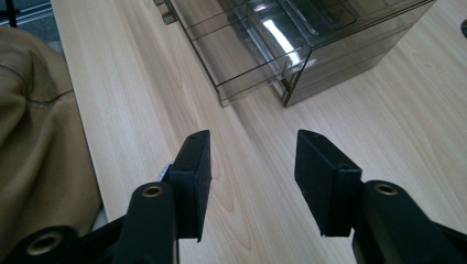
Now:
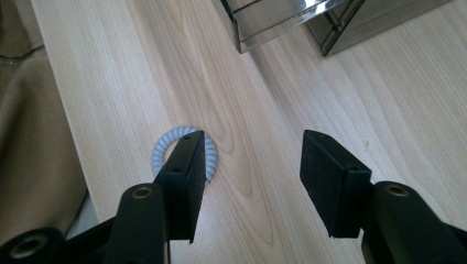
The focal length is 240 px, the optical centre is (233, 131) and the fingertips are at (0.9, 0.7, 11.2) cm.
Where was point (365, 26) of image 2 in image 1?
[313, 86]
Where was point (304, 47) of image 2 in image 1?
[270, 100]
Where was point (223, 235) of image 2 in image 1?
[211, 243]
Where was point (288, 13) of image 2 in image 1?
[260, 79]
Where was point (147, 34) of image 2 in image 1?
[154, 91]
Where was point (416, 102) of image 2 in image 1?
[351, 139]
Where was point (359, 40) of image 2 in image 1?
[309, 95]
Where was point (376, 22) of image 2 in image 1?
[320, 83]
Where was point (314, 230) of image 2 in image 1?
[282, 236]
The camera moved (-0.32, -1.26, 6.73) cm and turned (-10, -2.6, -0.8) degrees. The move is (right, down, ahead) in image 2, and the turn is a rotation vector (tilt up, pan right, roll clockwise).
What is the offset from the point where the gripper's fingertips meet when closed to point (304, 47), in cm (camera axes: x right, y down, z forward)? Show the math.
Same point in image 1: (270, 100)
Lens distortion: small
With the camera's turn undone = (270, 100) rotated by (10, 2.6, 0.8) degrees = (284, 56)
Disparity in x = 284 − 304 = -20 px
Pixels from centre = 284 − 233 = 51 px
Depth = (focal length × move right − pixels from centre × move ahead) / disparity = (240 × (-0.32) − 51 × 6.73) / (-20) = (-76.8 − 343.23) / (-20) = -420.03 / (-20) = 21.0 cm
Right of the camera = (x − centre x) × depth / focal length = (304 − 233) × 21.0 / 240 = 6.2 cm
Down from the camera = (y − centre y) × depth / focal length = (47 − 131) × 21.0 / 240 = -7.3 cm
Offset = (right, down, depth) − fingertips = (6.2, -7.3, 21.0) − (0.9, 0.7, 11.2) = (5.3, -8.0, 9.8) cm
Would the fingertips close on that exact spot? no
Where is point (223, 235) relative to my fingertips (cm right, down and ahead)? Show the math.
Same point in image 1: (211, 243)
Lens distortion: small
With the camera's turn undone = (211, 243) rotated by (10, 2.6, 0.8) degrees = (222, 195)
Disparity in y = 195 − 235 = -40 px
Pixels from centre = 195 − 131 = 64 px
Depth = (focal length × move down − pixels from centre × move ahead) / disparity = (240 × (-1.26) − 64 × 6.73) / (-40) = (-302.4 − 430.72) / (-40) = -733.12 / (-40) = 18.3 cm
Right of the camera = (x − centre x) × depth / focal length = (223 − 233) × 18.3 / 240 = -0.8 cm
Down from the camera = (y − centre y) × depth / focal length = (235 − 131) × 18.3 / 240 = 7.9 cm
Offset = (right, down, depth) − fingertips = (-0.8, 7.9, 18.3) − (0.9, 0.7, 11.2) = (-1.7, 7.2, 7.1) cm
Would the fingertips close on that exact spot? no
